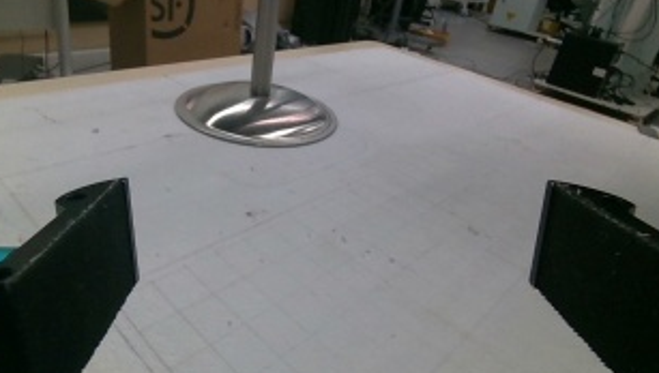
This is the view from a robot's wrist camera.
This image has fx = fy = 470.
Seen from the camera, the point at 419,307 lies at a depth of 245 mm.
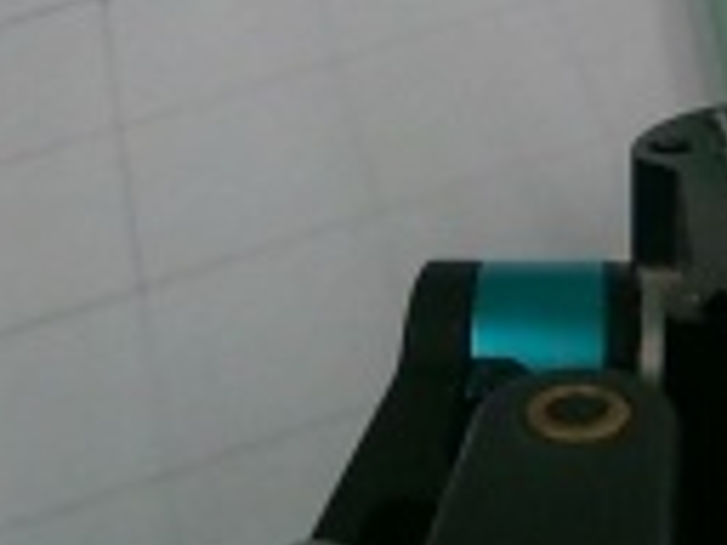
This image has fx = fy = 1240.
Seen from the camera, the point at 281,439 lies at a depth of 112 mm.
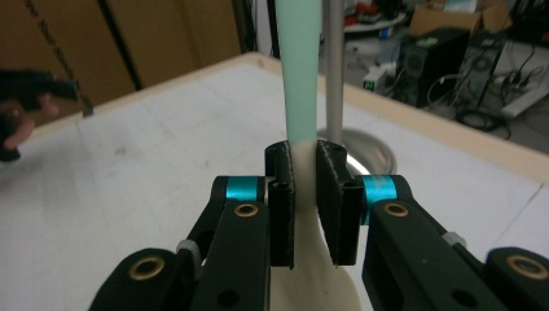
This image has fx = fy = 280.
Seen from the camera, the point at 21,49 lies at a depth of 1431 mm.
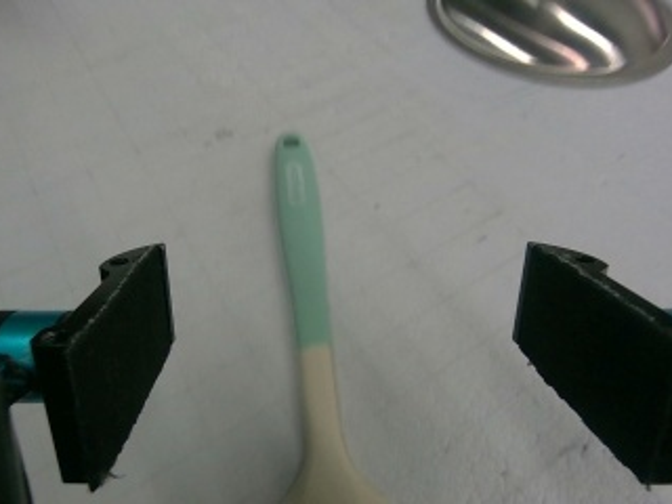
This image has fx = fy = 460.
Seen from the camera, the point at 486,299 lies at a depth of 170 mm.
